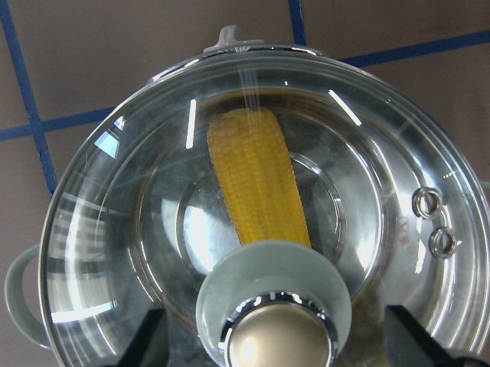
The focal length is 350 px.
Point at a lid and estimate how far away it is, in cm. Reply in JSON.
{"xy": [138, 228], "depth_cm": 24.7}
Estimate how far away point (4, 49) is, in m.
0.301
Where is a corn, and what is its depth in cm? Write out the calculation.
Location: (249, 153)
Endpoints: (222, 191), (293, 172)
Span in the image = sqrt((293 - 222)^2 + (191 - 172)^2) = 73 px
Real span ≈ 4.9 cm
Distance = focal length * real span / span in the image = 350 * 4.9 / 73 = 23.5 cm
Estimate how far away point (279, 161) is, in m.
0.229
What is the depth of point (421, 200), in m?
0.214
